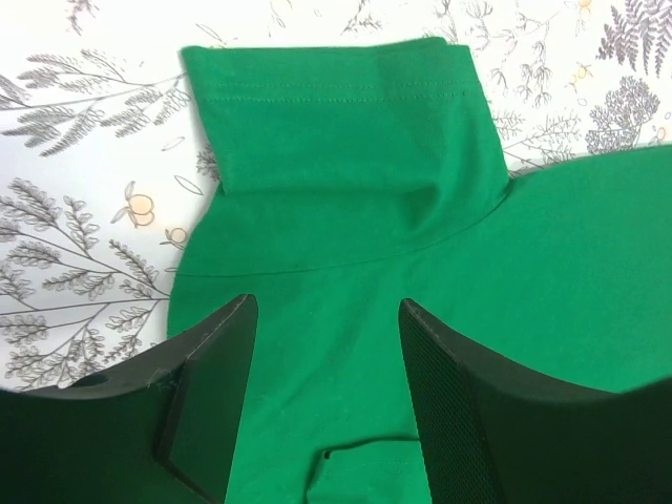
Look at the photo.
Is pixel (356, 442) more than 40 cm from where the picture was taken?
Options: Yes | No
No
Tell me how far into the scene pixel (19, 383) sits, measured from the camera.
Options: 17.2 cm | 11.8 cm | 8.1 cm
17.2 cm
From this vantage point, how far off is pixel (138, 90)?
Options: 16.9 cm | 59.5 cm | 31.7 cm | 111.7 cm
16.9 cm
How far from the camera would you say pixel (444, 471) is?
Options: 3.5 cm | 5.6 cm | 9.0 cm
9.0 cm
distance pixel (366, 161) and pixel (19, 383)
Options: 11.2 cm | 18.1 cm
18.1 cm
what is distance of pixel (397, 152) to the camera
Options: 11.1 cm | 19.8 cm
19.8 cm
